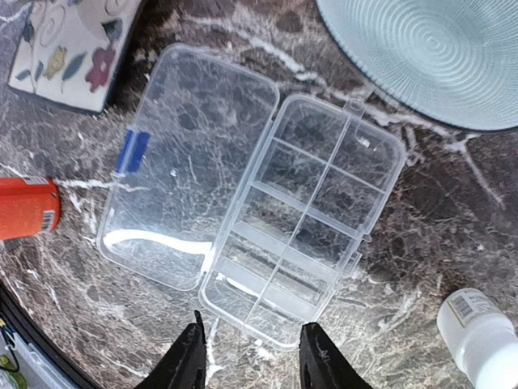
### Would a robot that believes the bottle located at column 29, row 200 is further right than the lid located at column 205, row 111 in this view be mistaken?
yes

### If the bottle located at column 29, row 200 is nudged a bit to the right in the camera view, does the horizontal gap between it and the lid shrink?
yes

### With y growing downward, would a filter keeping objects whose y is greater than the y of the lid keep the bottle located at column 29, row 200?
yes

